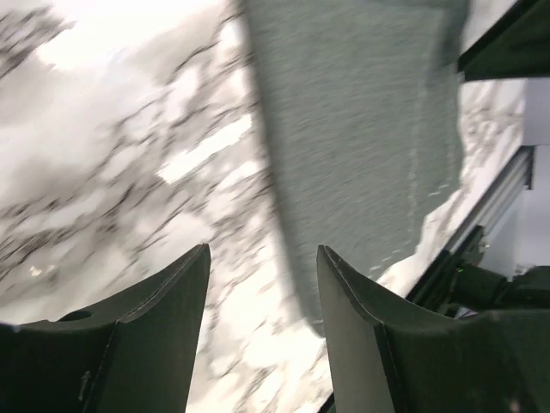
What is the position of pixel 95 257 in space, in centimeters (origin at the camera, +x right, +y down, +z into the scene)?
(-9.3, 2.4, 17.1)

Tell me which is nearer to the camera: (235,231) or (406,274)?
(235,231)

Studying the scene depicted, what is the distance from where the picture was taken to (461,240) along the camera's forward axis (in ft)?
1.62

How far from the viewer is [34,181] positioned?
0.15 m

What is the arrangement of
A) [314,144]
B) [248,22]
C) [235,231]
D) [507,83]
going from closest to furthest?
[248,22] → [235,231] → [314,144] → [507,83]

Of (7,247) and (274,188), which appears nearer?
(7,247)

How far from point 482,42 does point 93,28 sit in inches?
12.06

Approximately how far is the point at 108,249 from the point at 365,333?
0.15 m

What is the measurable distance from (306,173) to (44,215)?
166 mm

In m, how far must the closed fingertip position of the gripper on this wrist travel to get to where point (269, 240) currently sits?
0.10

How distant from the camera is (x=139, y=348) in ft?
0.24

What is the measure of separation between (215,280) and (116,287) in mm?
62

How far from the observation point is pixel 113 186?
0.552 feet

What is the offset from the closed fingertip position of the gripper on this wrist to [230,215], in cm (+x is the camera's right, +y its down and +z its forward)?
(-2.4, -1.6, 6.9)

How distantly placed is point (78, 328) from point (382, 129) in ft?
0.96

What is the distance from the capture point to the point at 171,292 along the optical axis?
0.305 ft

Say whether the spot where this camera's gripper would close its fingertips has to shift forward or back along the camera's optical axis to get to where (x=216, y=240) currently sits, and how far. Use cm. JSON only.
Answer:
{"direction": "forward", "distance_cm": 6.7}

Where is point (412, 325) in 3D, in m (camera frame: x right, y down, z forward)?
(0.026, 0.022, 0.064)

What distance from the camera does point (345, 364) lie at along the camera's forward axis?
0.09 meters

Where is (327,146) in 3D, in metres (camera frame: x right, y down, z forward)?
(0.039, -0.050, 0.261)

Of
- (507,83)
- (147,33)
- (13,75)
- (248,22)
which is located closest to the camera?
(13,75)

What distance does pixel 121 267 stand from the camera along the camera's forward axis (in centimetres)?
18.0

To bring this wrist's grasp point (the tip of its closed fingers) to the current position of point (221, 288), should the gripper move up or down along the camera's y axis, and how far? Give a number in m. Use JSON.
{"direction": "down", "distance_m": 0.034}

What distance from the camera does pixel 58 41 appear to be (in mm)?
141

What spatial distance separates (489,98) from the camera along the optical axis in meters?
0.44

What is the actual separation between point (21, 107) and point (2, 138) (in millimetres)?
15
